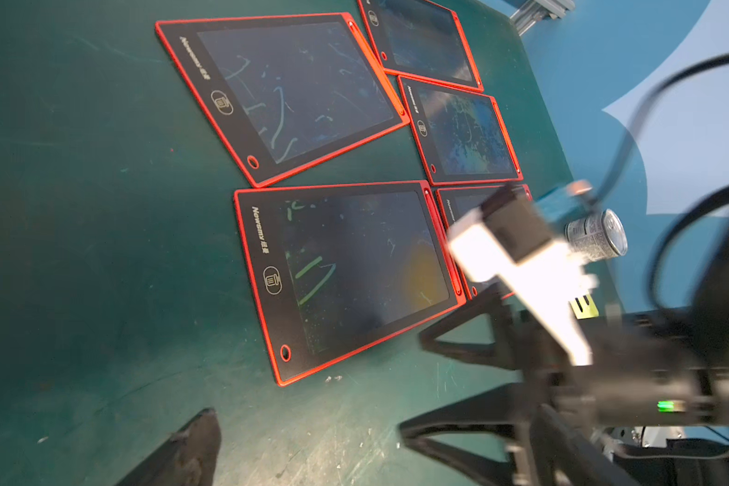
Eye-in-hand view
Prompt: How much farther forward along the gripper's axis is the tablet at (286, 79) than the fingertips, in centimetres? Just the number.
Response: 26.3

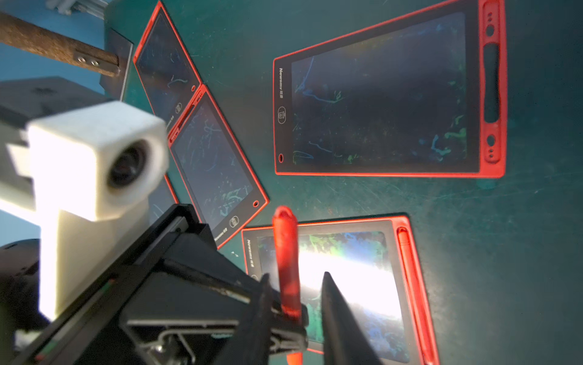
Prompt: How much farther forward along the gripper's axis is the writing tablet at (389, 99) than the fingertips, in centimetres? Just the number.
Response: 15.4

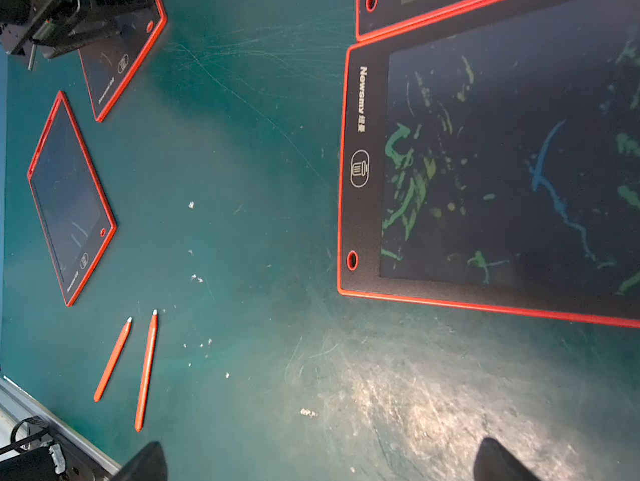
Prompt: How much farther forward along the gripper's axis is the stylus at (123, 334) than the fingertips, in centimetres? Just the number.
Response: 22.7

